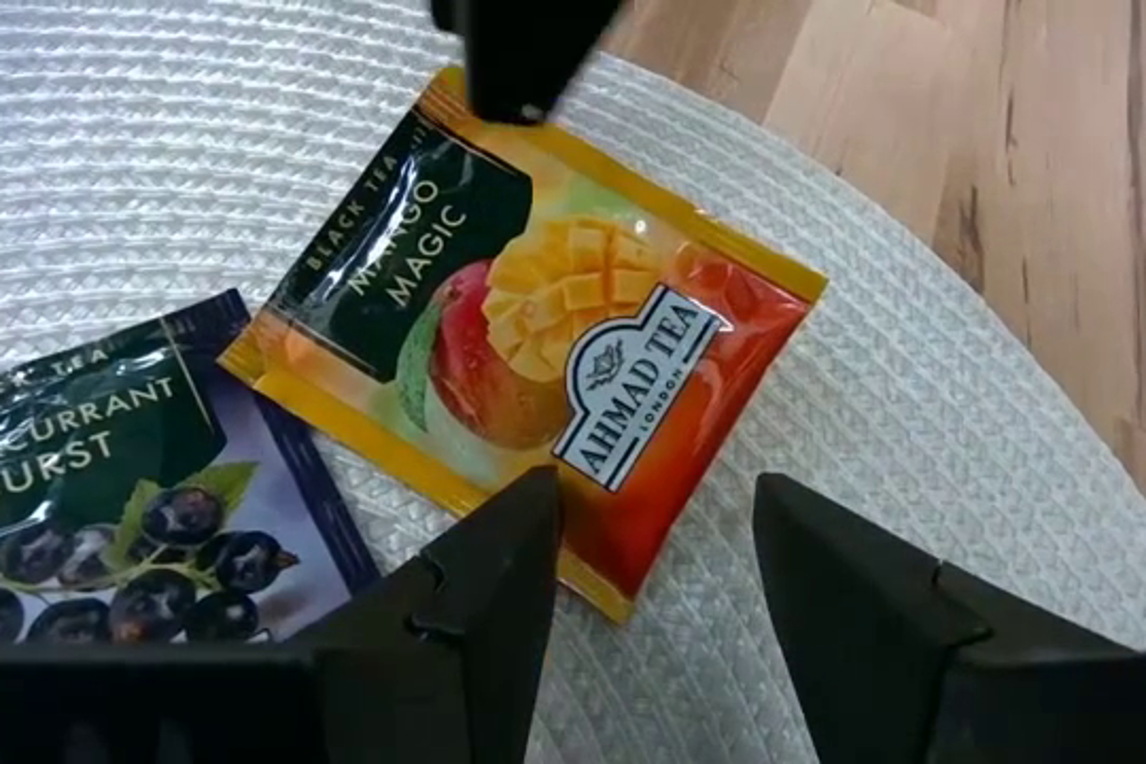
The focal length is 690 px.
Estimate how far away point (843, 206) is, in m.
0.13
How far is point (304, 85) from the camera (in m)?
0.12
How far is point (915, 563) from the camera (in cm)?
7.5
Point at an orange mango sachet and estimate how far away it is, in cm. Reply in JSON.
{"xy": [561, 361], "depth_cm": 10.4}
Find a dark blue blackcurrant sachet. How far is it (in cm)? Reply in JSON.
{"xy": [71, 510], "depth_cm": 8.8}
